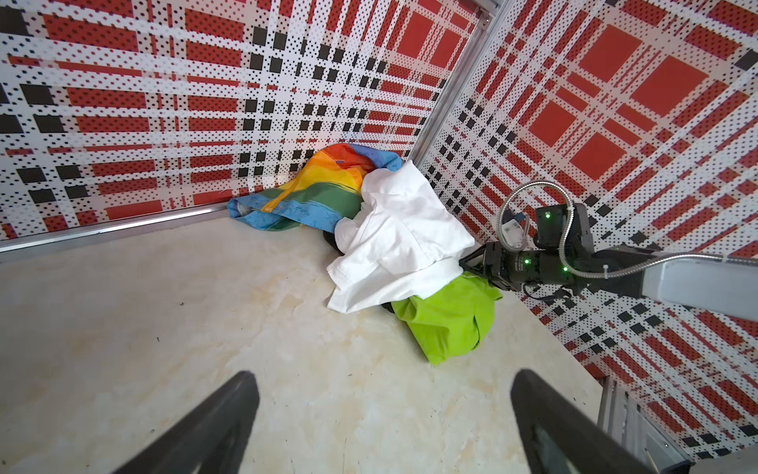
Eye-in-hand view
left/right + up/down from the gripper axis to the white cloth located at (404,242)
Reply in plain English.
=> The alignment correction needed for the white cloth located at (404,242) in the gripper's frame is 3.9 centimeters to the right and 12.8 centimeters down.
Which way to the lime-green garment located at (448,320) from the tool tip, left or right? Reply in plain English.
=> From the hand's current position, the lime-green garment located at (448,320) is to the right.
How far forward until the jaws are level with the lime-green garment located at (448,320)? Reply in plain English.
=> The remaining forward travel before the fingers are even with the lime-green garment located at (448,320) is 25.9 centimeters.
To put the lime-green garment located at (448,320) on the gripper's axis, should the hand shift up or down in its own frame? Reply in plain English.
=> To aim directly at the lime-green garment located at (448,320), the end effector must shift, in its own frame, down.
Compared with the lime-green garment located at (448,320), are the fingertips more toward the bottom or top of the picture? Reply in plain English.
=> The fingertips are nearer the bottom of the picture than the lime-green garment located at (448,320).
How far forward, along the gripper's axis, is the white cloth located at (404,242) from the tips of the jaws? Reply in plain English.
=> To be level with the white cloth located at (404,242), the gripper must still advance 33.7 centimeters.
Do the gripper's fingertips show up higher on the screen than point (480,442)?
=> Yes.
